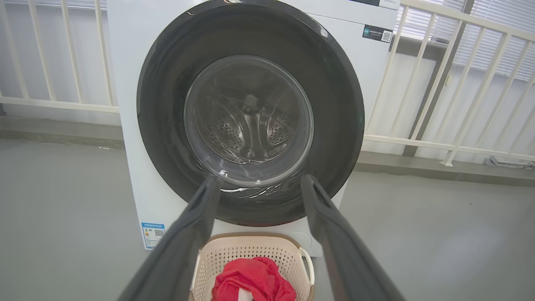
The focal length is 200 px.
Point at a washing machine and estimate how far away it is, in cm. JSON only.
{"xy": [248, 74], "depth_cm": 47.5}
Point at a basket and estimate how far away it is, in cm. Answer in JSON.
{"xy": [229, 247], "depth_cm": 62.5}
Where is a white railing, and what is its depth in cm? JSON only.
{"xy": [465, 18], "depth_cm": 119.7}
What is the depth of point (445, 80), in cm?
147.3
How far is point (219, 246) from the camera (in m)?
0.614
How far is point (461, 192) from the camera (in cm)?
139.7
